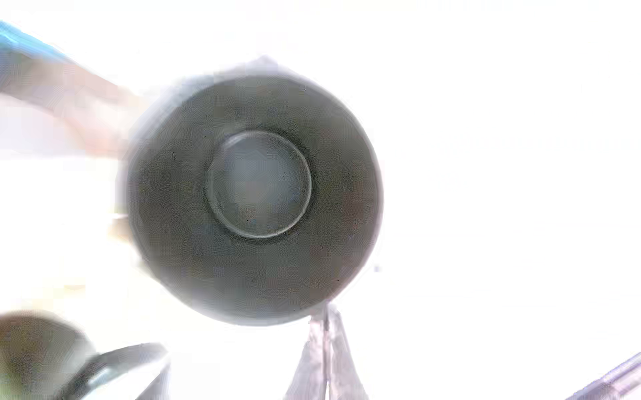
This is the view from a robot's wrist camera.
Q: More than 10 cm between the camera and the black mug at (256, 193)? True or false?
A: true
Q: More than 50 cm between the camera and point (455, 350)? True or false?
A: false
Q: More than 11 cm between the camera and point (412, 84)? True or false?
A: true
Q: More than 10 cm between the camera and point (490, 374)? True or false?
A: true
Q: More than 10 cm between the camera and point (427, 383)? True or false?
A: true
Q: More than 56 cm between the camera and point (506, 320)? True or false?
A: false
